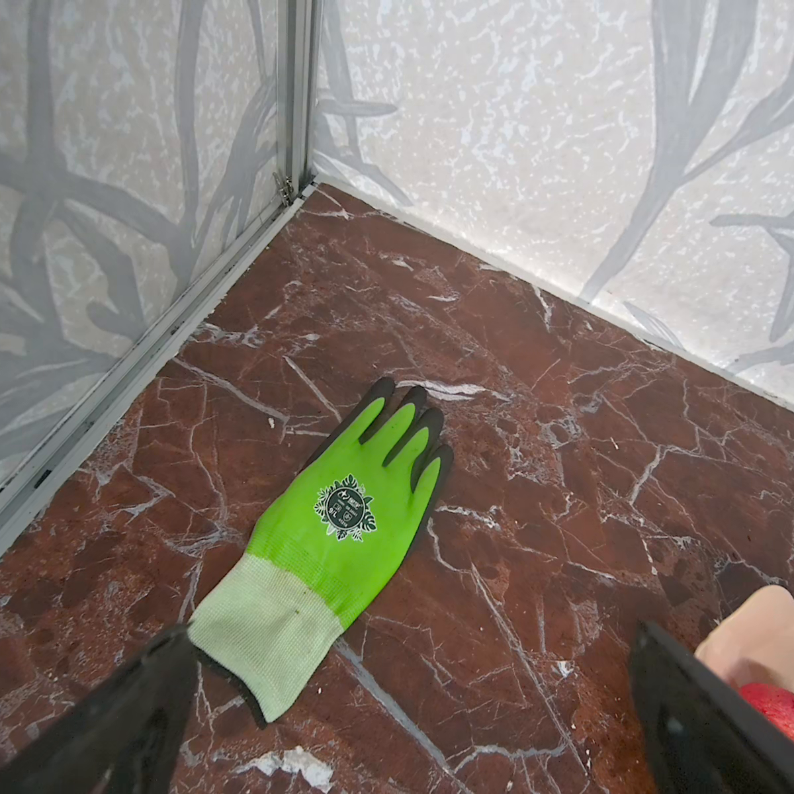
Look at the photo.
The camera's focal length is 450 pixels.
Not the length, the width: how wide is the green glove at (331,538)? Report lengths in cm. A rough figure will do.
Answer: 9 centimetres
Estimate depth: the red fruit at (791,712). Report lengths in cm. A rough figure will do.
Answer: 29 centimetres
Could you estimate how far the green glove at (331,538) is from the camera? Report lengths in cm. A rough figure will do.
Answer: 31 centimetres
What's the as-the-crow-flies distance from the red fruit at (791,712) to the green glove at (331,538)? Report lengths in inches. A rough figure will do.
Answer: 13 inches
